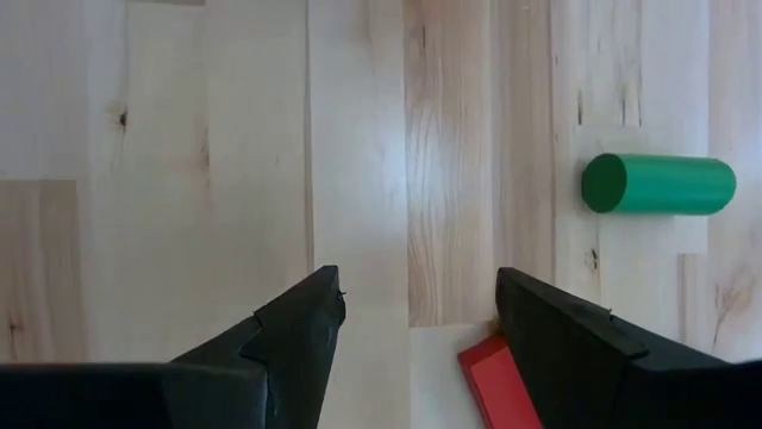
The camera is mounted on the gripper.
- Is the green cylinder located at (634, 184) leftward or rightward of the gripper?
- right
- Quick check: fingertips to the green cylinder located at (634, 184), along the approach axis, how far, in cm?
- 7.4cm
